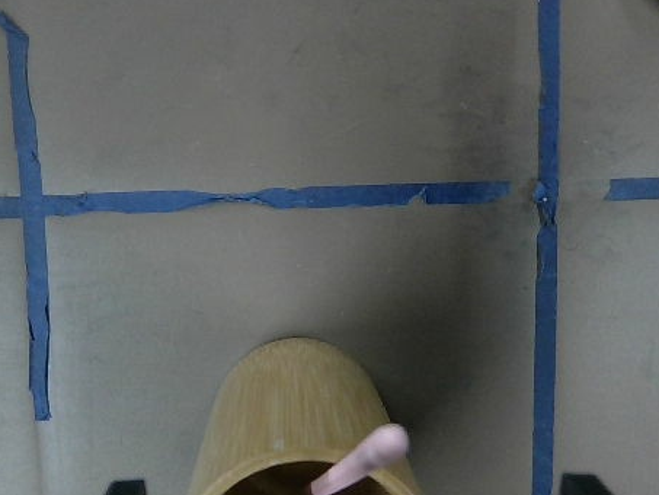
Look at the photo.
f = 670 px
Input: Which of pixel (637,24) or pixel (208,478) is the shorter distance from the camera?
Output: pixel (208,478)
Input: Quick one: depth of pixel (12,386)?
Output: 31.1 centimeters
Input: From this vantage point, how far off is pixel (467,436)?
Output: 32.4 centimeters
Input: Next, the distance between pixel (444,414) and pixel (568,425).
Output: 6.0 centimeters
